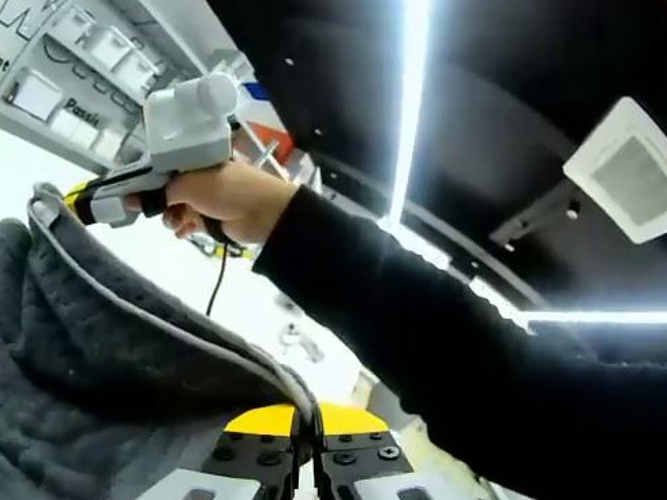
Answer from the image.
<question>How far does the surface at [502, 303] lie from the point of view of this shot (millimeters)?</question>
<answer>The camera is 5142 millimeters from the surface at [502, 303].</answer>
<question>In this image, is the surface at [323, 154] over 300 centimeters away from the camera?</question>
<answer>yes</answer>
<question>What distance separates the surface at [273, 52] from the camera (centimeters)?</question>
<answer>I'd say 278.3 centimeters.</answer>
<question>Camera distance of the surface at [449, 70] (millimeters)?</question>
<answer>That's 2026 millimeters.</answer>
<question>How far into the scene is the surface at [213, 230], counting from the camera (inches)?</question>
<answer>Maybe 10.3 inches.</answer>
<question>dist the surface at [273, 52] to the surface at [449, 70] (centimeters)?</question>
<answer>Approximately 199.4 centimeters.</answer>
